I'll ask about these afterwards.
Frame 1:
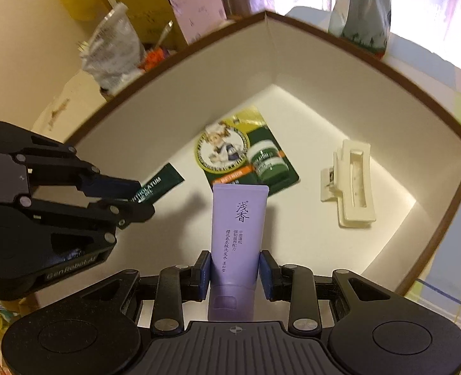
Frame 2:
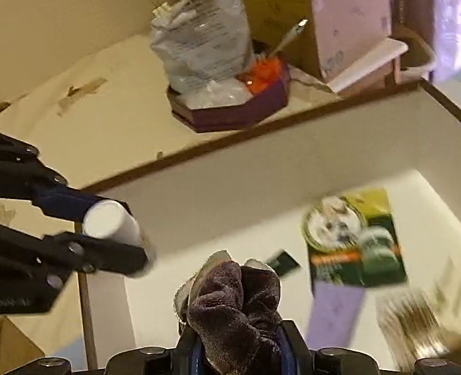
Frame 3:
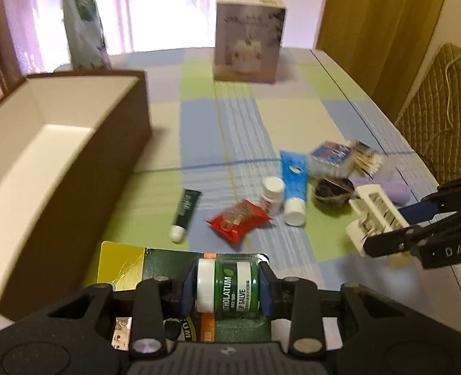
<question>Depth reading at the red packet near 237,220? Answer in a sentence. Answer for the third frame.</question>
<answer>Measured from the camera, the red packet near 237,220 is 31.1 centimeters away.</answer>
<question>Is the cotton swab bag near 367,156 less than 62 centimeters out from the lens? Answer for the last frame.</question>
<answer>Yep</answer>
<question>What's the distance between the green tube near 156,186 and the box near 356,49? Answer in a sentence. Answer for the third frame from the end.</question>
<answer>Taking depth into account, the green tube near 156,186 and the box near 356,49 are 20.8 centimeters apart.</answer>
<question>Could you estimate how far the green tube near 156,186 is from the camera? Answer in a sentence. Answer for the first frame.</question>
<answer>The z-distance from the camera to the green tube near 156,186 is 18.8 centimeters.</answer>
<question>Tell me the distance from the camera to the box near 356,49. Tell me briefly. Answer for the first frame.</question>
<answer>The box near 356,49 sits 15.7 centimeters from the camera.</answer>
